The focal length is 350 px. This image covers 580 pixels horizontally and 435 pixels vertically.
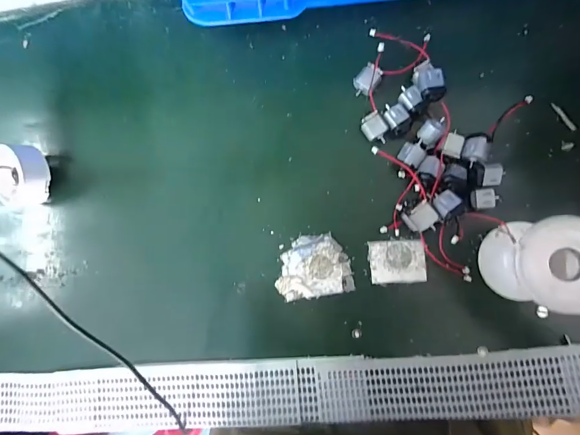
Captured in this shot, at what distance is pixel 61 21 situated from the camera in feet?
1.172

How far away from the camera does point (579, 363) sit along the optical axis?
10.99 inches

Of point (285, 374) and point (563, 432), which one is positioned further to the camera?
point (563, 432)

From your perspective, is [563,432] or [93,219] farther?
[563,432]

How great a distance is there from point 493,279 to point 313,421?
0.192 m

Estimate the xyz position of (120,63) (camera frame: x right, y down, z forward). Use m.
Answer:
(-0.167, -0.151, 0.348)

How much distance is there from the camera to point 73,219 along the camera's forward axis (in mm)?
354

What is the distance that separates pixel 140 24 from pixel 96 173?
15.1 centimetres

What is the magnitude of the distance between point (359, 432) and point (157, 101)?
365 millimetres

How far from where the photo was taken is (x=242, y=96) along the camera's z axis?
334 millimetres

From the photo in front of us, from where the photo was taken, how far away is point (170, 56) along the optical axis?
0.343 m

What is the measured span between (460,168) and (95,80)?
1.154ft

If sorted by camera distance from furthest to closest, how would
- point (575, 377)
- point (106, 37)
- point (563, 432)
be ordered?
point (563, 432) → point (106, 37) → point (575, 377)

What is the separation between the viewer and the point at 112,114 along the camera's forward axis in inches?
13.87

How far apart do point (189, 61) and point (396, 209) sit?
0.239 metres

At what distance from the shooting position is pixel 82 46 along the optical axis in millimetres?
353

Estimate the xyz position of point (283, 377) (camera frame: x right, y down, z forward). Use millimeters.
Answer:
(-6, 141, 314)

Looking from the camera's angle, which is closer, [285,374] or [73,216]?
[285,374]

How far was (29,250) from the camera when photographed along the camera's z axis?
1.160ft

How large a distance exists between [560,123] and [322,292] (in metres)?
0.245

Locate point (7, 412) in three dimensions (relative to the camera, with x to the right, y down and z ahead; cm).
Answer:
(-27.4, 19.0, 34.5)

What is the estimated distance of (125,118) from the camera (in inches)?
13.80

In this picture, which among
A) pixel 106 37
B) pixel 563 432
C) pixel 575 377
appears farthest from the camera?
pixel 563 432
